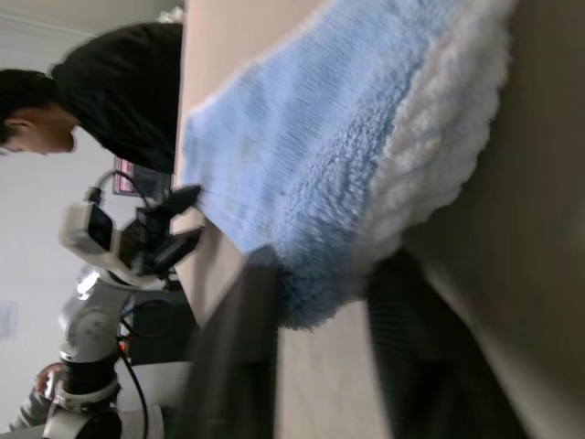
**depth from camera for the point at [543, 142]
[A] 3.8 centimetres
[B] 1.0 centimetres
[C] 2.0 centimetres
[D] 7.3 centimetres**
D

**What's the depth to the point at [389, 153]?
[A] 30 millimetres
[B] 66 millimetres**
B

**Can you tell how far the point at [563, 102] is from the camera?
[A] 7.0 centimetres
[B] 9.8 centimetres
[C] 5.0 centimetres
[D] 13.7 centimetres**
A

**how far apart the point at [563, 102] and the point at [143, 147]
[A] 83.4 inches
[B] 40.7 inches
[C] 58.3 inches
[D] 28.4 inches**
B

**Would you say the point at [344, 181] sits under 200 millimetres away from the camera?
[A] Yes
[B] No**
A

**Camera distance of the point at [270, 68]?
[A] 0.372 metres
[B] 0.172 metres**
B

